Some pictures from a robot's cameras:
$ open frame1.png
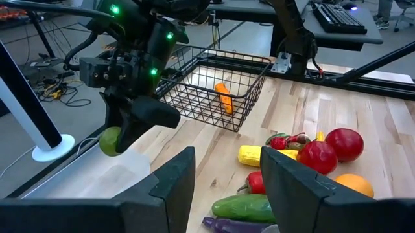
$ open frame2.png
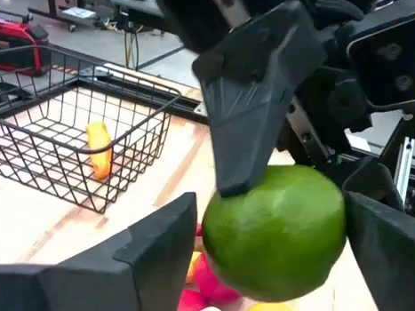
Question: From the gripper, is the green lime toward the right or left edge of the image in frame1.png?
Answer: left

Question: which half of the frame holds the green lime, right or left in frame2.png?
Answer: right

